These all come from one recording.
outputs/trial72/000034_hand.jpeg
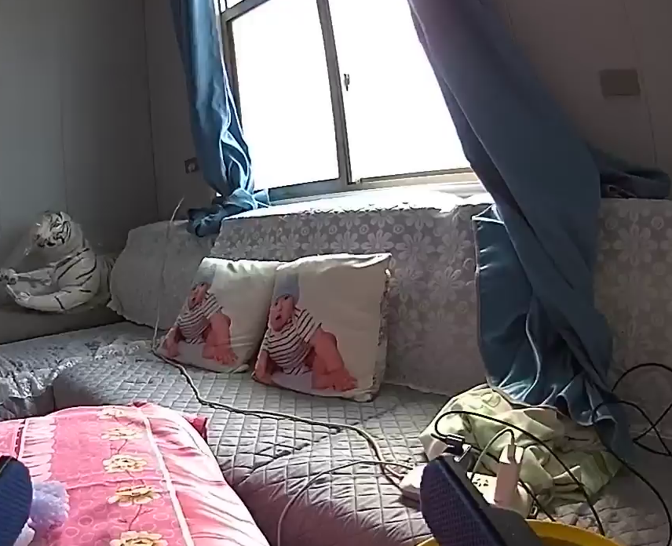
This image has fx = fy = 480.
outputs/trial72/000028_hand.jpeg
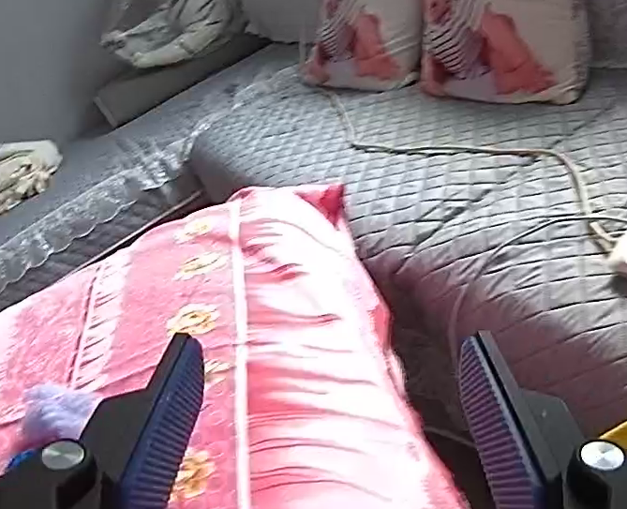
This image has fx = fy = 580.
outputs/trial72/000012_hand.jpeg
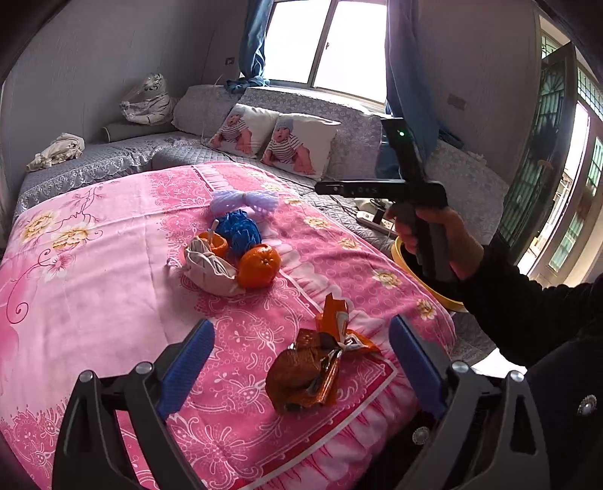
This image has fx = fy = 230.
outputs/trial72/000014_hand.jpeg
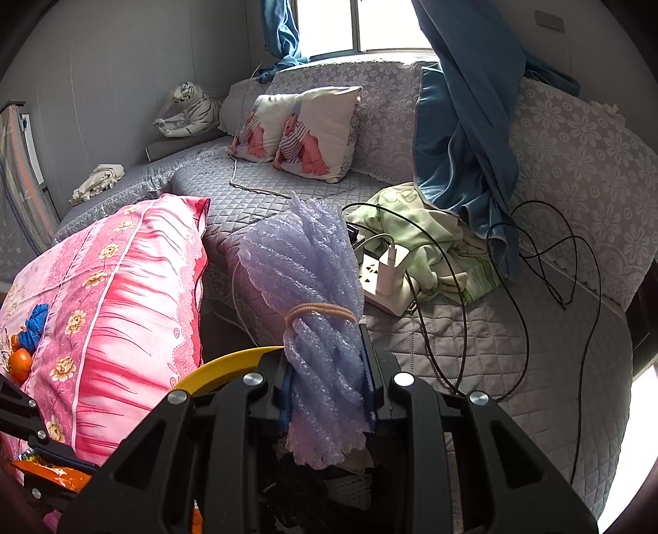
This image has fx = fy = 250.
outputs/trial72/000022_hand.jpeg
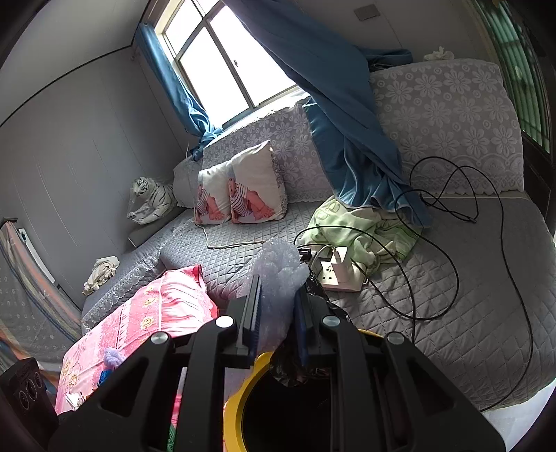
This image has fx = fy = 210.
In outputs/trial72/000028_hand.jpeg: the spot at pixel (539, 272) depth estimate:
22.0 inches
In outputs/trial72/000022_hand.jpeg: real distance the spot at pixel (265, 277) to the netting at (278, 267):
0.3 inches
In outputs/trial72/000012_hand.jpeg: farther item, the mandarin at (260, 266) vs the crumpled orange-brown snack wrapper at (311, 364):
the mandarin
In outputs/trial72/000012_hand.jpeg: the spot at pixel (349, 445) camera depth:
5.5 inches
